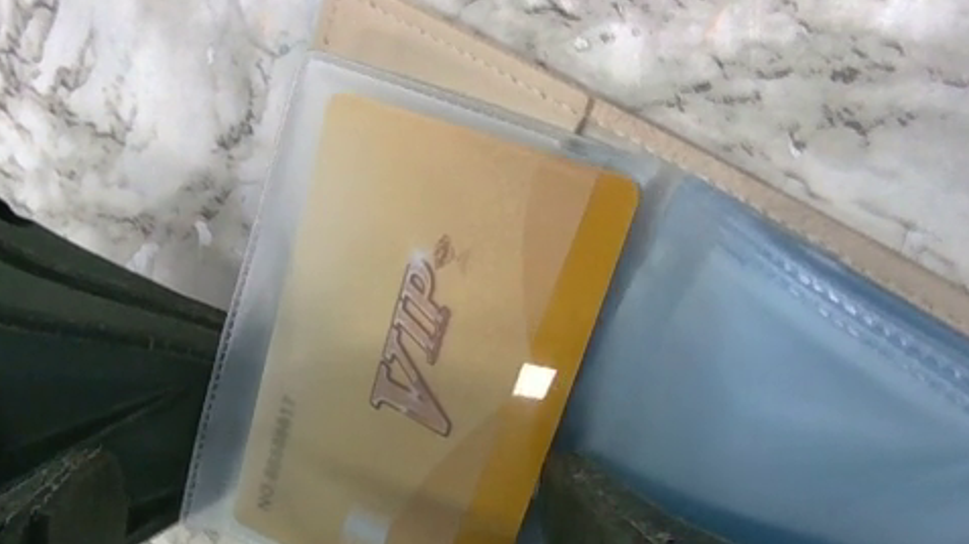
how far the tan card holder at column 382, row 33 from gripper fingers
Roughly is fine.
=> Roughly 9cm.
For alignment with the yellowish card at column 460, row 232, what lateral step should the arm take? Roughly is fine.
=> Right 2cm.
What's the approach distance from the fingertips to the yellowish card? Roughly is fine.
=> Roughly 3cm.
